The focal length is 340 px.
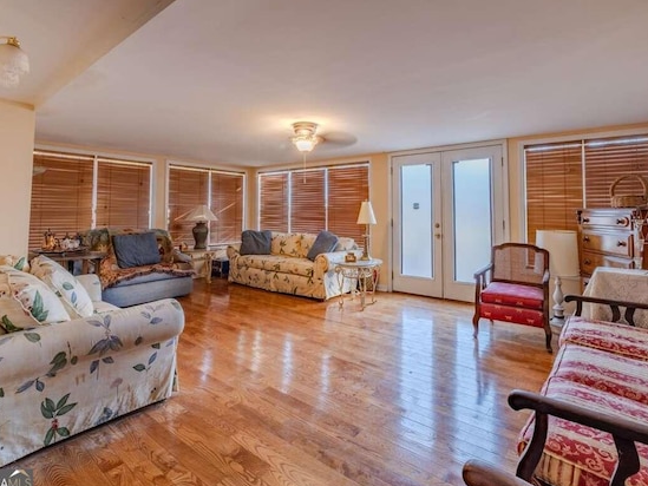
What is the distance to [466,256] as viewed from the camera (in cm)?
453

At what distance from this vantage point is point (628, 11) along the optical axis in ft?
5.27

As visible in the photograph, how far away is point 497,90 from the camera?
2602mm

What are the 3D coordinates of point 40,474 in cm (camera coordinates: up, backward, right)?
(-101, -152, -123)

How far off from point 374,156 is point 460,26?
3.52 meters

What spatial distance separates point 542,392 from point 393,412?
0.86 metres

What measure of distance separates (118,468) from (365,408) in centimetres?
126

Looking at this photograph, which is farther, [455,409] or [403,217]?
[403,217]

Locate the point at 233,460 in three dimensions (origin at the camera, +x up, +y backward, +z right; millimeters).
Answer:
(-1017, -1594, -422)

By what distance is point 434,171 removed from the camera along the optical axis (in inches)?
185

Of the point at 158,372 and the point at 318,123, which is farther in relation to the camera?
the point at 318,123

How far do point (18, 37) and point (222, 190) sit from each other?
4.68 metres

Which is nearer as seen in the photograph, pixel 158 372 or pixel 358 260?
pixel 158 372

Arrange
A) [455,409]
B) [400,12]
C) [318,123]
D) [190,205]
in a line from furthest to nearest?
[190,205] → [318,123] → [455,409] → [400,12]

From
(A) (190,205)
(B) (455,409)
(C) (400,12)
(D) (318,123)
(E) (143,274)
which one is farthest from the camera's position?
(A) (190,205)

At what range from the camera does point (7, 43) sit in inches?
72.6

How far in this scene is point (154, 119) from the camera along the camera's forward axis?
11.8 feet

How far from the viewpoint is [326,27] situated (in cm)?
180

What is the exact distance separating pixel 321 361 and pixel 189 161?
478 centimetres

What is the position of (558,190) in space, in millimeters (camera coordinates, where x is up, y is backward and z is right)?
(610, -3826, 2732)

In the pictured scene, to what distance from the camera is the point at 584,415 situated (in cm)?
92

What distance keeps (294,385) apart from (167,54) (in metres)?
2.29

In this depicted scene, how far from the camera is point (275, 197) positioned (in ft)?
22.2
